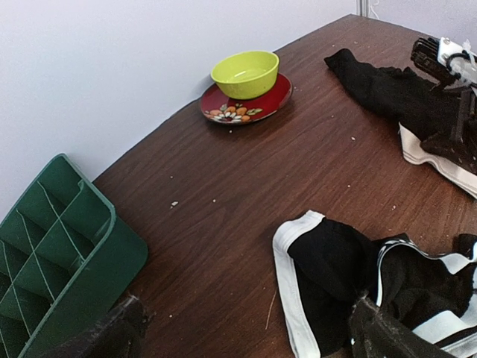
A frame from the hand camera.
The bowl at (234, 71) and the green tray at (71, 256) differ in distance from the gripper's fingertips, and the farther object is the bowl.
The correct sideways move for the gripper to line up with the red plate at (222, 110) is to the left.
the on-screen vertical direction for getting the green tray at (71, 256) to the red plate at (222, 110) is up
